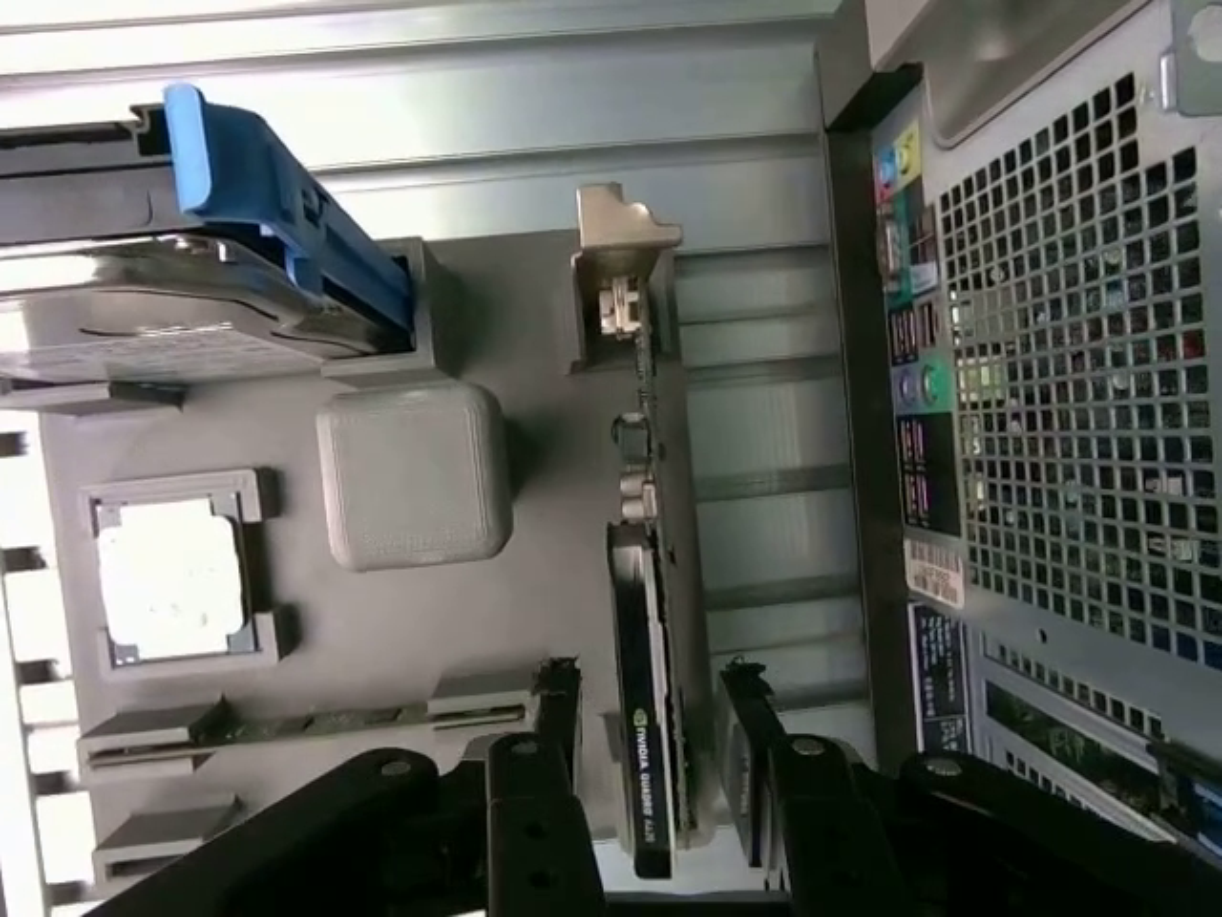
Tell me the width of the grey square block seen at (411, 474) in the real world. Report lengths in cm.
2.9 centimeters.
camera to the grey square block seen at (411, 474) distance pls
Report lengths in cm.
11.8 centimeters.
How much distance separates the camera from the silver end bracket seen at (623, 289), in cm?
17.9 centimeters.
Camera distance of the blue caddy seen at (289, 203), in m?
0.115 meters.
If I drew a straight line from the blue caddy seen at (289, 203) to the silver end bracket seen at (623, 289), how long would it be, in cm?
8.2 centimeters.
